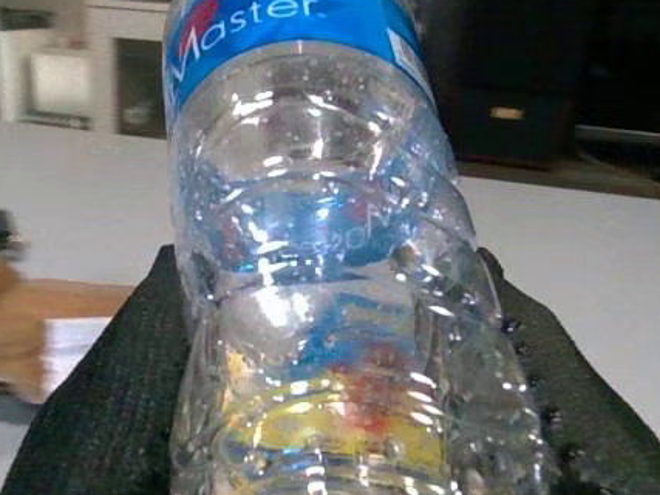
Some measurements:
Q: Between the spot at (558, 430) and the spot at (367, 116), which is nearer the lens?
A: The spot at (558, 430).
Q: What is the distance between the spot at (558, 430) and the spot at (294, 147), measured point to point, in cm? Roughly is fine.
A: 5 centimetres.
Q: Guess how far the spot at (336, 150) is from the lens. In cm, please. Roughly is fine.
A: 9 centimetres.
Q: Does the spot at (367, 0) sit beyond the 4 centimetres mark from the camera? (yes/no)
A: Yes.
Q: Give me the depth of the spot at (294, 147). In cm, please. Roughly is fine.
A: 9 centimetres.
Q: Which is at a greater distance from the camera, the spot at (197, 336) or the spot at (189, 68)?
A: The spot at (189, 68).
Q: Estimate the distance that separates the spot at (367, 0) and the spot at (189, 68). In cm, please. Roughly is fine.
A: 3 centimetres.
